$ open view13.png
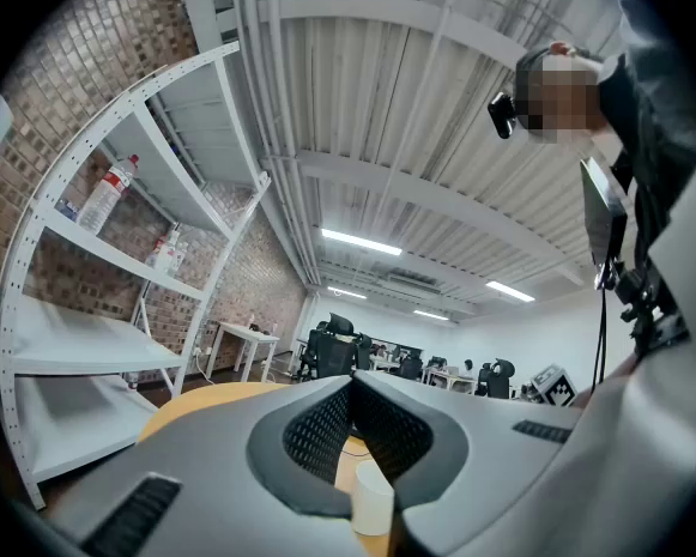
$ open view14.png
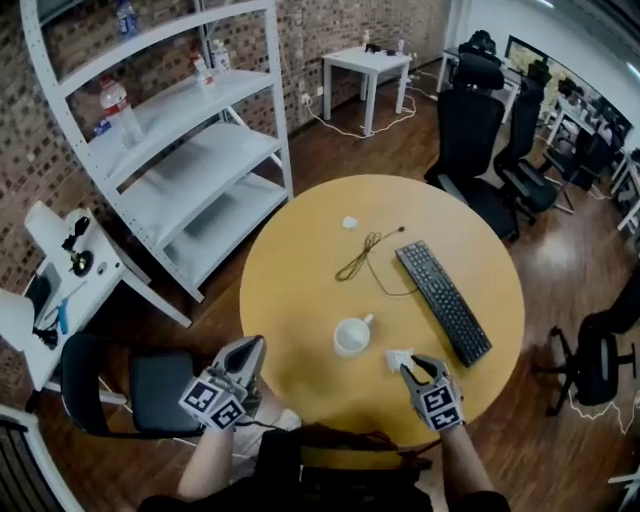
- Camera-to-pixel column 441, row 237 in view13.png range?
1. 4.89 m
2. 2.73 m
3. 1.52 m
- 2
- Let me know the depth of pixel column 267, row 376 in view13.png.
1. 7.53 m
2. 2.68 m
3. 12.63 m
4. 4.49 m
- 2
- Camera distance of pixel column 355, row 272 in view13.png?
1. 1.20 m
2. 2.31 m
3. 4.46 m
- 3
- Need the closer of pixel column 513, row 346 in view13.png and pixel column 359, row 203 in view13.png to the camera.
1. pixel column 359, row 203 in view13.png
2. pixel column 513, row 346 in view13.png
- 1
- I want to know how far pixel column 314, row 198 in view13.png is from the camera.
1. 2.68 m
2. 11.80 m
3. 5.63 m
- 1
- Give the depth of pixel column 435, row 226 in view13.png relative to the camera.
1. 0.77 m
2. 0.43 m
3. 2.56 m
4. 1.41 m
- 3
